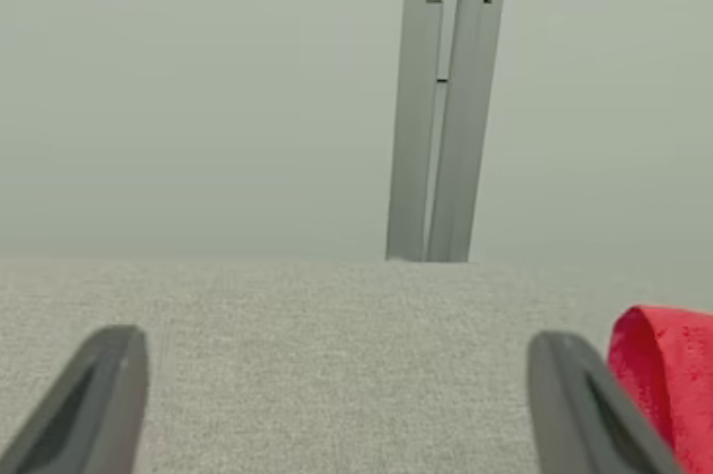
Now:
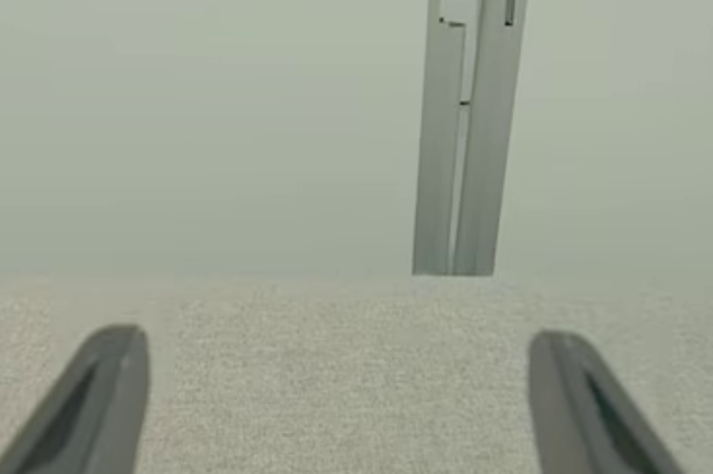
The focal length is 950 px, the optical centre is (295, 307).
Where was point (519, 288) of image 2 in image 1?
[492, 276]
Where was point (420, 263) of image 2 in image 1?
[392, 247]
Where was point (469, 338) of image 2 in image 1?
[435, 330]
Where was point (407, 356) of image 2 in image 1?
[370, 348]
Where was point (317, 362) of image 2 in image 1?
[276, 353]
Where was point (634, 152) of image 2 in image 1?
[613, 136]
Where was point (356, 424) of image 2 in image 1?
[313, 421]
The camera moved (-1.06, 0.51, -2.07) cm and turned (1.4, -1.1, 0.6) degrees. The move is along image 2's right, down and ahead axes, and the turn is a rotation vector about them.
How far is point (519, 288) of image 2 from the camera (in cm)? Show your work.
Same point in image 1: (492, 276)
Lens distortion: small
Without the rotation = (492, 276) rotated by (-1.4, 1.1, -0.6) degrees = (511, 297)
Disparity in y = 297 - 288 = 9 px, too small to triangulate
Depth ≈ 53.7 cm
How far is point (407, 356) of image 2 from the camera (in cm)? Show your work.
Same point in image 1: (370, 348)
Lens distortion: small
Without the rotation = (370, 348) rotated by (-1.4, 1.1, -0.6) degrees = (389, 370)
Disparity in x = 389 - 407 = -18 px
Pixels from centre = 389 - 295 = 94 px
Depth = (focal length × move right - pixels from centre × move ahead) / disparity = (950 × (-1.06) - 94 × (-2.07)) / (-18) = (-1007 - (-194.58)) / (-18) = -812.42 / (-18) = 45.1 cm
